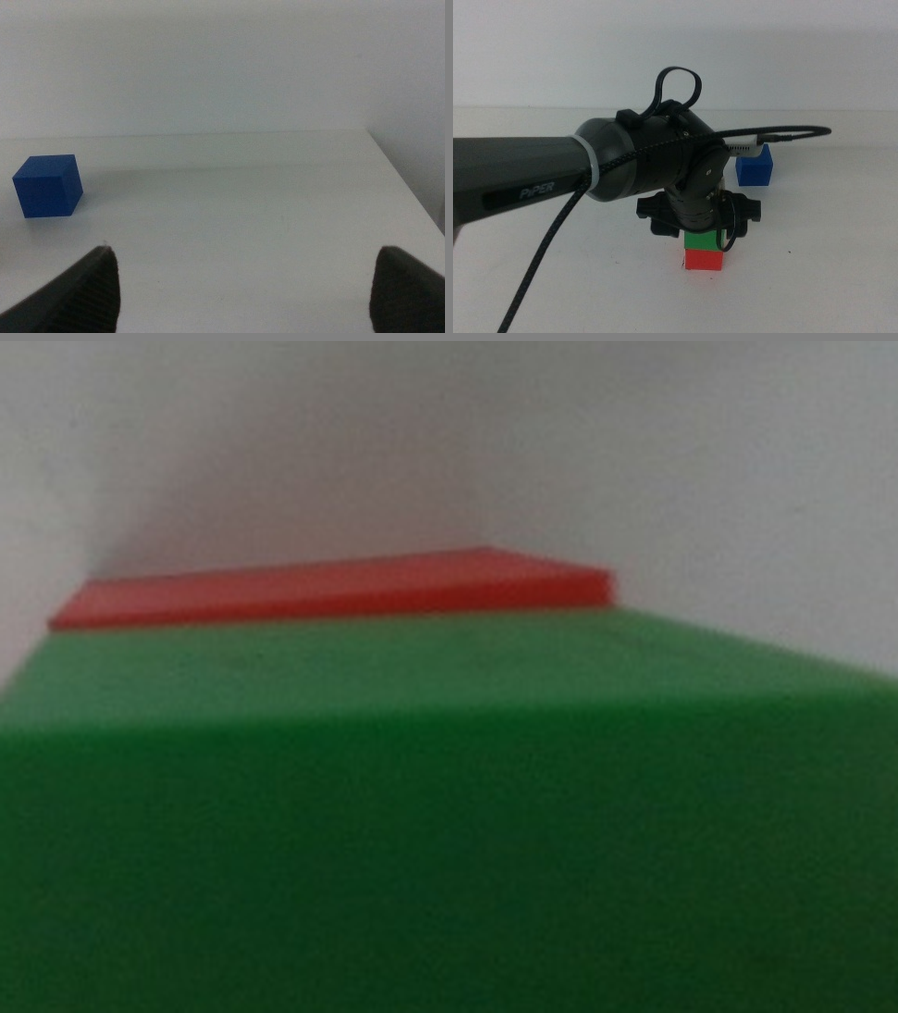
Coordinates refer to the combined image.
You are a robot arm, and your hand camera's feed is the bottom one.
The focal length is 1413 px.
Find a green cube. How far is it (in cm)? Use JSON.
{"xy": [452, 861], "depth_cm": 7.2}
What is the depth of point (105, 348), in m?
0.168
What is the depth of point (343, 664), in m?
0.095
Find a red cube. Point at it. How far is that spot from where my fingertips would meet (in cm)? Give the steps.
Where the fingertips would meet: pixel (353, 863), depth ≈ 11.9 cm
Red cube: pixel (343, 592), depth ≈ 15.3 cm
Forward = object depth - fingertip depth = 15.3 - 11.9 = 3.4 cm
Right of the fingertips ≈ 0.0 cm
Down from the fingertips ≈ -2.1 cm
Total distance = √(forward² + right² + down²) = √(3.4² + 0.0² + (-2.1)²) = 4.0 cm
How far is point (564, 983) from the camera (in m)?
0.073
